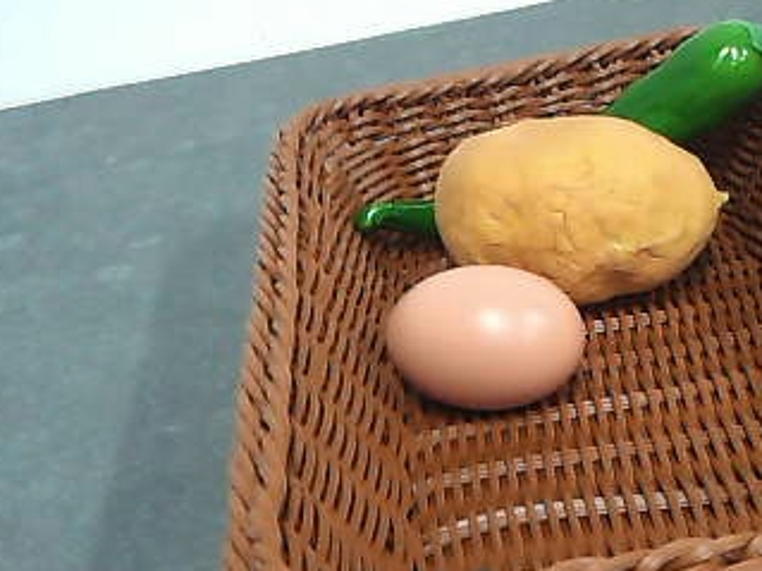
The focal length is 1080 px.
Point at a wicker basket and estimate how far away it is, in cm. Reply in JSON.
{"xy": [681, 562], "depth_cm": 20.1}
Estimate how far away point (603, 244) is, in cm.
34.0
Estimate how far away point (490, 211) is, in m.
0.348
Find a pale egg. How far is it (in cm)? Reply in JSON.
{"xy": [486, 333], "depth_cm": 31.1}
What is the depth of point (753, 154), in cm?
39.6
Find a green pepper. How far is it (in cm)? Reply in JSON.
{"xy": [710, 75], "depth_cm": 38.6}
